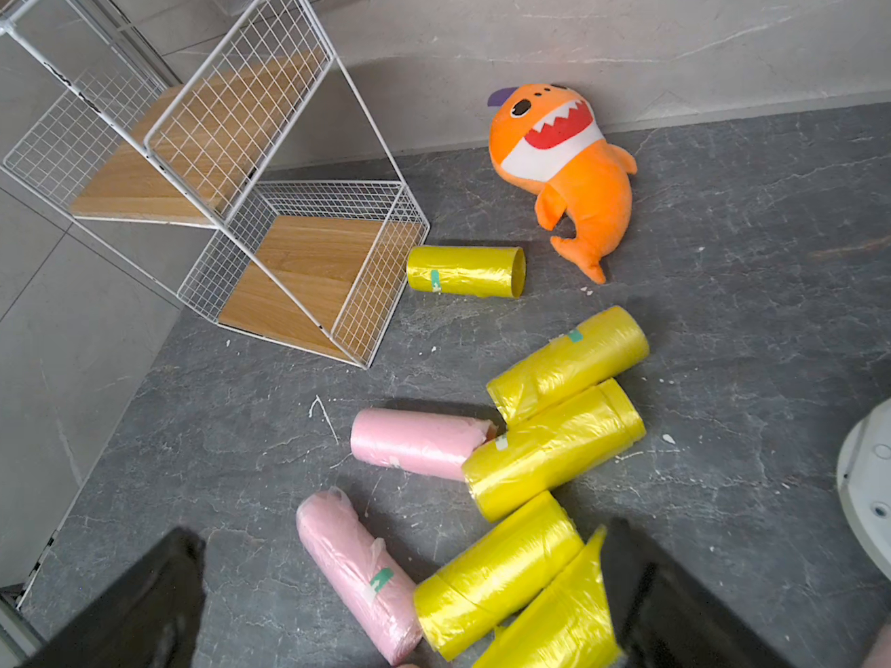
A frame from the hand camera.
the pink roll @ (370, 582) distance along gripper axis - 17 cm.
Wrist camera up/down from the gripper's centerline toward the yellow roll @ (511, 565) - Down.
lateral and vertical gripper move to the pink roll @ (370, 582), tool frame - 4 cm to the left; 27 cm down.
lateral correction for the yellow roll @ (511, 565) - 7 cm to the right.
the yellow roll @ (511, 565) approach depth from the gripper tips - 15 cm.
